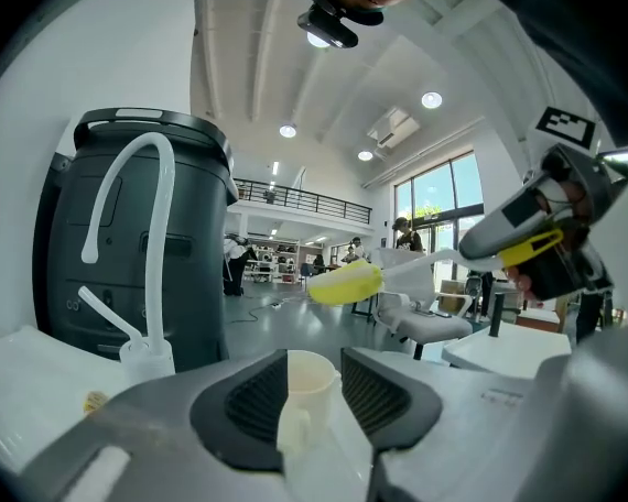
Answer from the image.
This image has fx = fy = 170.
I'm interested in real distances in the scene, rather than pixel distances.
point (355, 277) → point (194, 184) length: 0.43 metres
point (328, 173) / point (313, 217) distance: 1.77 metres
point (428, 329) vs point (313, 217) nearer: Point (428, 329)
